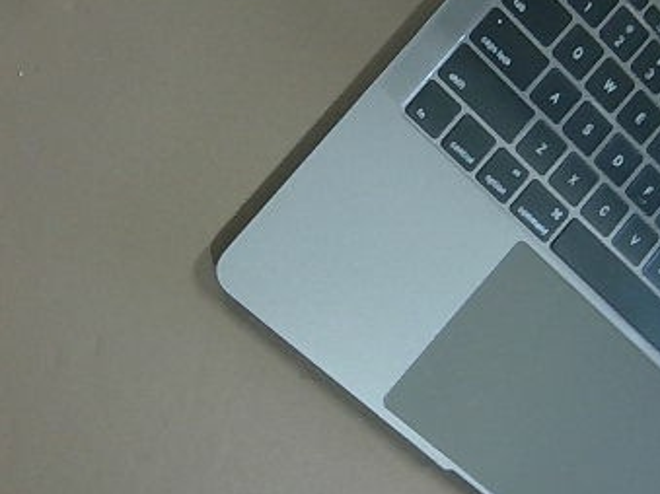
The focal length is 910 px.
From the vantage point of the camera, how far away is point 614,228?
1.198ft

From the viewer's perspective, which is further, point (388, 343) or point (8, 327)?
point (388, 343)

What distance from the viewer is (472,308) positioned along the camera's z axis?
0.359m

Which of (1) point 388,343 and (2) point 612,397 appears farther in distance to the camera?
(2) point 612,397

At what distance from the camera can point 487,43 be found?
34.0 cm

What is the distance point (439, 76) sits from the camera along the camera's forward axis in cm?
34.0

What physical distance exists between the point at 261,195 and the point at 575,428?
0.539 ft

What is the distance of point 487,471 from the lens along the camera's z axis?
37.2 cm

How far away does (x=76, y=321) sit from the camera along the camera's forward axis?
335mm

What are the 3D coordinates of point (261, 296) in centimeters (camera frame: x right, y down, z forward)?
(-2.5, 1.8, 34.1)

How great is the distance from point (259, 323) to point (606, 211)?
0.146 meters

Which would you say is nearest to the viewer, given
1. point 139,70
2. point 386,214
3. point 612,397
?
point 139,70

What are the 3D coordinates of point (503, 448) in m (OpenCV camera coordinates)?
(0.071, 0.083, 0.372)

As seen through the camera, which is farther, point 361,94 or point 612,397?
point 612,397

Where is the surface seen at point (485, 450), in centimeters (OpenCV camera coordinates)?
(6.4, 8.3, 37.1)

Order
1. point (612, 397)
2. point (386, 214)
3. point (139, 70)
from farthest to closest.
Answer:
point (612, 397), point (386, 214), point (139, 70)

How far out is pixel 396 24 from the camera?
33.8cm

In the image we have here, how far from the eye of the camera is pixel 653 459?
1.272ft

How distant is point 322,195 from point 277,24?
65 millimetres

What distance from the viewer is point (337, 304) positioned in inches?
13.69

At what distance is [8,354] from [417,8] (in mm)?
195

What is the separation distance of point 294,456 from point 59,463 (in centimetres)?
8.7

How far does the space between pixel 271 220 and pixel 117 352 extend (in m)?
0.074
